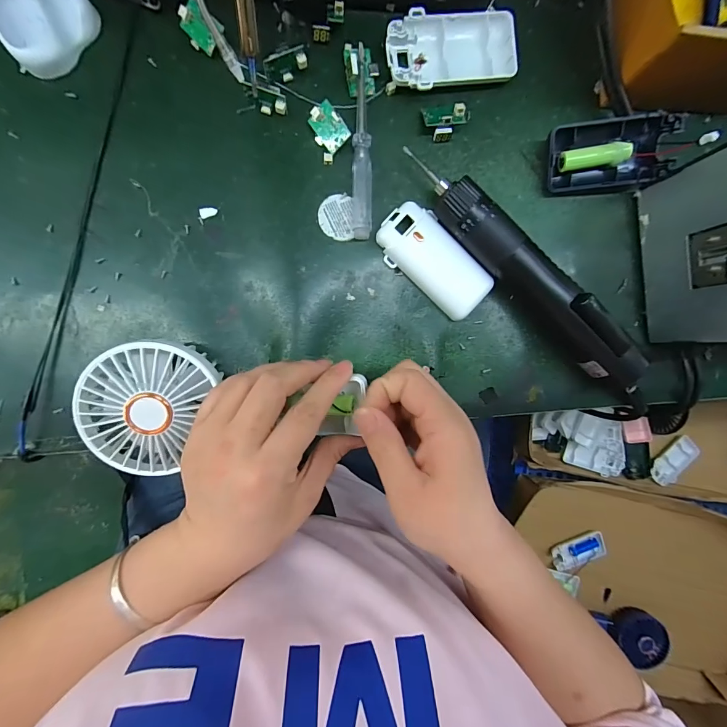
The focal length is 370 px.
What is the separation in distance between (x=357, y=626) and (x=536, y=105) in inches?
15.19

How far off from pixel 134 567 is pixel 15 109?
1.058 ft

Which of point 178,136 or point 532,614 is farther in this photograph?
point 178,136

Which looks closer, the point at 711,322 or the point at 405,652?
the point at 405,652

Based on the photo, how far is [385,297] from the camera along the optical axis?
0.940 ft

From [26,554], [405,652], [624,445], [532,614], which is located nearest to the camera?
[405,652]

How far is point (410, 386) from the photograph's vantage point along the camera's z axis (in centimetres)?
21.9

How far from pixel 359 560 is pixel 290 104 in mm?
335

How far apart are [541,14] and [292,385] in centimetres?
34.2

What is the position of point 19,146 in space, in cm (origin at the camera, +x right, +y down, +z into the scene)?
(-24.2, -15.3, 25.9)

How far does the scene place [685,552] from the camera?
0.707 meters

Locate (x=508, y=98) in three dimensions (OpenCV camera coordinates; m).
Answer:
(0.113, -0.205, 0.286)

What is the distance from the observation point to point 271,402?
205 mm

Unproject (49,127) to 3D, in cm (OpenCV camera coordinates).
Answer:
(-22.3, -16.8, 26.2)

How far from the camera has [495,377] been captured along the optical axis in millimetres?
297

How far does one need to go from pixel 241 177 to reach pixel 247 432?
0.192m

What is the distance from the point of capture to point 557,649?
0.788ft

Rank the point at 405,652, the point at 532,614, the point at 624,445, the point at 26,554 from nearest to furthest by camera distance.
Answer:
the point at 405,652, the point at 532,614, the point at 624,445, the point at 26,554

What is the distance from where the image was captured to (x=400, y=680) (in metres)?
0.185

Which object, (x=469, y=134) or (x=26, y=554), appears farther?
(x=26, y=554)

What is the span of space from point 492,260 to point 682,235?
5.23 inches

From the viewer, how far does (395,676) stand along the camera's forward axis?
186mm

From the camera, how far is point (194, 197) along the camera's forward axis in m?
0.271
